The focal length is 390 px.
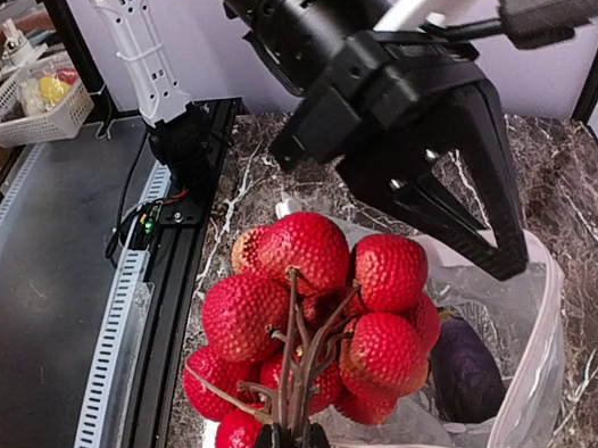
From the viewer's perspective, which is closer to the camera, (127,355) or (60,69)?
(127,355)

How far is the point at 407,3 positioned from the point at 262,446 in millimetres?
135

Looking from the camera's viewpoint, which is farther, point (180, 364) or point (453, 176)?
point (453, 176)

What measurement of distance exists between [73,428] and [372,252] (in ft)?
1.534

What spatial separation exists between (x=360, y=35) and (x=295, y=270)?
0.263 ft

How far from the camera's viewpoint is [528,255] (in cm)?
14.2

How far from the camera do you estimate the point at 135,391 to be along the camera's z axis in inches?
16.44

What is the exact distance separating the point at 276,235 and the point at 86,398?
435mm

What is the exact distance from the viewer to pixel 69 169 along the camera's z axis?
677 mm

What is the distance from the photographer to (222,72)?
700 mm

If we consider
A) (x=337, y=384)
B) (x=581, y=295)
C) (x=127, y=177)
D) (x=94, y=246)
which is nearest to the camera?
(x=337, y=384)

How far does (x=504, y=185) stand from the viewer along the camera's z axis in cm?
13.2

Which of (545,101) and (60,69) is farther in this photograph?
(60,69)

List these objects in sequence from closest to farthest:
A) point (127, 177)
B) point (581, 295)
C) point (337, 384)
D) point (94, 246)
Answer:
point (337, 384), point (581, 295), point (94, 246), point (127, 177)

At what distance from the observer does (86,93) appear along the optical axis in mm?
729

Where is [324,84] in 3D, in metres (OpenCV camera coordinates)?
(0.008, -0.045, 0.120)

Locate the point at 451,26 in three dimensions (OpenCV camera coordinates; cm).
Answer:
(5.7, -7.4, 12.6)

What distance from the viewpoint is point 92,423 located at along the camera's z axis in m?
0.393

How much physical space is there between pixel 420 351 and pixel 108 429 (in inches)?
16.96

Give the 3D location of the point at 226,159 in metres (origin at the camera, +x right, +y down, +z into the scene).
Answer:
(-0.121, -0.108, 0.641)

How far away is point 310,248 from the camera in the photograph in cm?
13.8

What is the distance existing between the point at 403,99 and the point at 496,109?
0.062 metres

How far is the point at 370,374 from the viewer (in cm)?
12.0
